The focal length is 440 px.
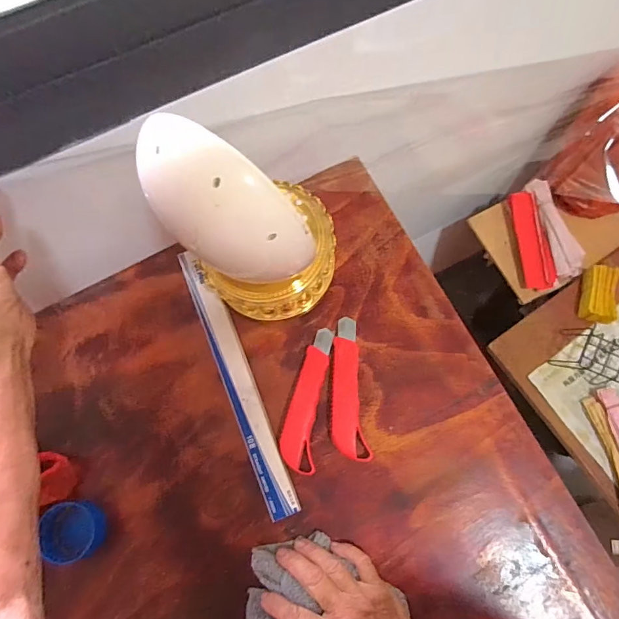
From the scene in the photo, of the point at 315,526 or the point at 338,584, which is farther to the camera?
the point at 315,526

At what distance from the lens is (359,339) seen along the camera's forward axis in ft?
1.54

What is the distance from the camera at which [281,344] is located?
1.583ft

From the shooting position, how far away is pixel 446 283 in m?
1.44

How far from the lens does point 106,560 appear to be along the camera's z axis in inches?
16.65

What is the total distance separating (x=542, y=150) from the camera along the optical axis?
914 millimetres

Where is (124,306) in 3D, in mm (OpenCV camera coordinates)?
(-207, 4, 526)

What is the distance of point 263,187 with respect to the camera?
31.5cm

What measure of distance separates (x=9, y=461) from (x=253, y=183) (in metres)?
0.26

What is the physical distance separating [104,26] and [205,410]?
352 millimetres

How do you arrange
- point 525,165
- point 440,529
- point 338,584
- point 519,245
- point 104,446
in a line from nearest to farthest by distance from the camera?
point 338,584, point 440,529, point 104,446, point 519,245, point 525,165

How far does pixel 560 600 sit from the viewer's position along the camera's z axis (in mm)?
352

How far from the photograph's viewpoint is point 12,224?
514 millimetres

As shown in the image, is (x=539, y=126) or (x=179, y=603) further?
(x=539, y=126)

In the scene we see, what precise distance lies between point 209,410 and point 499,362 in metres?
0.56

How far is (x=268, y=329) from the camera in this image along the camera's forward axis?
19.16 inches

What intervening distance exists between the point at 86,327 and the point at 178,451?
0.18 m

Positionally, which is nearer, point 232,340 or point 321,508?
point 321,508

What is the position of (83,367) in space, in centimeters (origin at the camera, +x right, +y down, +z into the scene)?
(-24.8, 7.0, 50.4)

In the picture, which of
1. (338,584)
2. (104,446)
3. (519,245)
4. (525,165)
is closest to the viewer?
(338,584)

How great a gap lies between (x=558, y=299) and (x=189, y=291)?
0.68 meters

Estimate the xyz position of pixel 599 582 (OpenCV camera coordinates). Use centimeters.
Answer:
(27.5, 25.9, 35.3)

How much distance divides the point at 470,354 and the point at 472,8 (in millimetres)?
470
